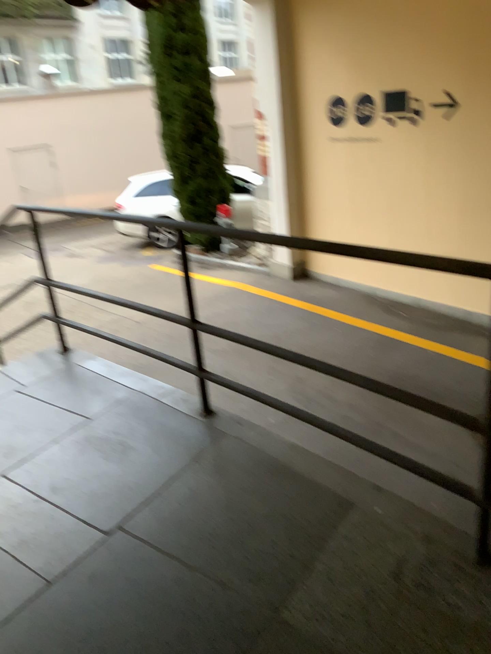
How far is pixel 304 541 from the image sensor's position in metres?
1.81

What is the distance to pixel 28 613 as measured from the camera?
165cm

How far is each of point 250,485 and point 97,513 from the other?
587 mm

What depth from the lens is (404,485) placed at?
3.14 meters

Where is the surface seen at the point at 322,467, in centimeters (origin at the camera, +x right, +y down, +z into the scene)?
(32, 60, 220)

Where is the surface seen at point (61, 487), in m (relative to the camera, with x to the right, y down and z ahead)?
(-0.74, 0.68, 2.19)

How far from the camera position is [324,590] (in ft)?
5.30

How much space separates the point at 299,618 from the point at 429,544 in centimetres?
50

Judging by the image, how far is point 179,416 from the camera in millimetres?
2602

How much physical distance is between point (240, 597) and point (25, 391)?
1.88 metres

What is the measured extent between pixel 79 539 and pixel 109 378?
4.08ft

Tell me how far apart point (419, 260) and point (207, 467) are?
1.25 m

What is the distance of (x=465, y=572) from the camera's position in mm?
1624

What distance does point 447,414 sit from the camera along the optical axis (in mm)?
1498

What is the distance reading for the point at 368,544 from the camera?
1765 mm

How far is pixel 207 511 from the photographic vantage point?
1.99 metres

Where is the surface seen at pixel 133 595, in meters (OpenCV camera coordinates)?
(-0.34, 0.85, 1.67)
